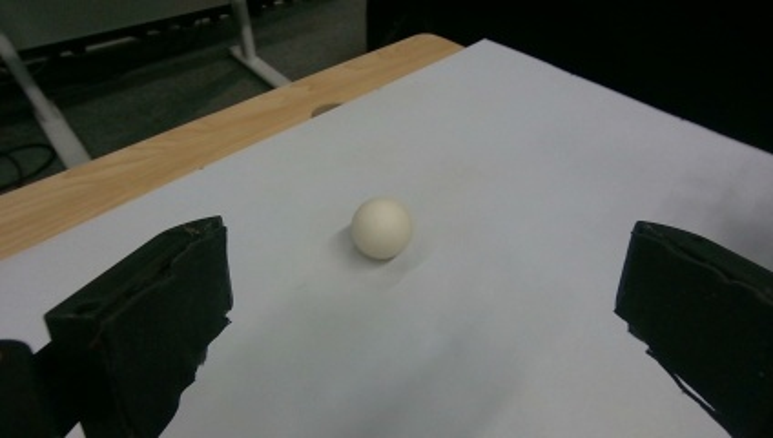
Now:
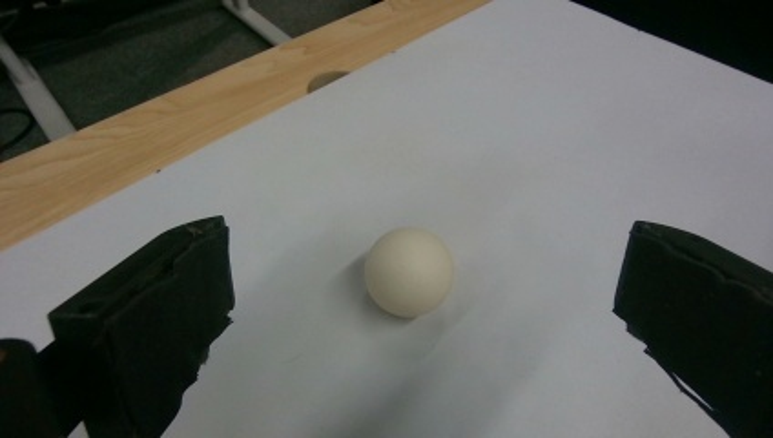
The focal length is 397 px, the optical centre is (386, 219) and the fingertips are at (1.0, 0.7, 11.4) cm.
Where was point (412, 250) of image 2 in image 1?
[381, 210]
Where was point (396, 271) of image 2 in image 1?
[370, 223]
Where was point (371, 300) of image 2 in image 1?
[356, 249]
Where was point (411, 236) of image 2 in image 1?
[381, 202]
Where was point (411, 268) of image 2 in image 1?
[380, 220]
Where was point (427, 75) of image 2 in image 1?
[404, 105]
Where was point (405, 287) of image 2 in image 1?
[377, 234]
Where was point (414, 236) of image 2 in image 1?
[384, 202]
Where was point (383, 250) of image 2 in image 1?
[362, 211]
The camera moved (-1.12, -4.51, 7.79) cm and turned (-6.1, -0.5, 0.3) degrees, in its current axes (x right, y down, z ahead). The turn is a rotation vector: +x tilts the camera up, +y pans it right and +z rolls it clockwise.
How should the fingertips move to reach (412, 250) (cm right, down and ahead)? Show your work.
Match in image 1: (381, 210)
Lens distortion: small
With the camera's turn undone = (381, 210) rotated by (6.1, 0.5, -0.3) degrees = (384, 167)
Parallax in y = 167 - 250 = -83 px
Pixels from centre = 167 - 219 = -52 px
Depth = (focal length * move down - pixels from centre * move ahead) / parallax = (397 * (-4.51) - (-52) * 7.79) / (-83) = (-1790.47 - (-405.08)) / (-83) = -1385.39 / (-83) = 16.7 cm
Right of the camera = (x - centre x) * depth / focal length = (412 - 386) * 16.7 / 397 = 1.1 cm
Down from the camera = (y - centre y) * depth / focal length = (250 - 219) * 16.7 / 397 = 1.3 cm
Offset = (right, down, depth) - fingertips = (1.1, 1.3, 16.7) - (1.0, 0.7, 11.4) = (0.1, 0.6, 5.3) cm
If I closed now, would that point be between the fingertips? no
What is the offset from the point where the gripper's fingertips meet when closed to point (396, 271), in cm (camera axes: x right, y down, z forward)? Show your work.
Match in image 1: (370, 223)
Lens distortion: small
With the camera's turn undone = (370, 223) rotated by (6.1, 0.5, -0.3) degrees = (373, 181)
Parallax in y = 181 - 271 = -90 px
Pixels from centre = 181 - 219 = -38 px
Depth = (focal length * move down - pixels from centre * move ahead) / parallax = (397 * (-4.51) - (-38) * 7.79) / (-90) = (-1790.47 - (-296.02)) / (-90) = -1494.45 / (-90) = 16.6 cm
Right of the camera = (x - centre x) * depth / focal length = (396 - 386) * 16.6 / 397 = 0.4 cm
Down from the camera = (y - centre y) * depth / focal length = (271 - 219) * 16.6 / 397 = 2.2 cm
Offset = (right, down, depth) - fingertips = (0.4, 2.2, 16.6) - (1.0, 0.7, 11.4) = (-0.6, 1.5, 5.2) cm
If I closed now, would that point be between the fingertips? no
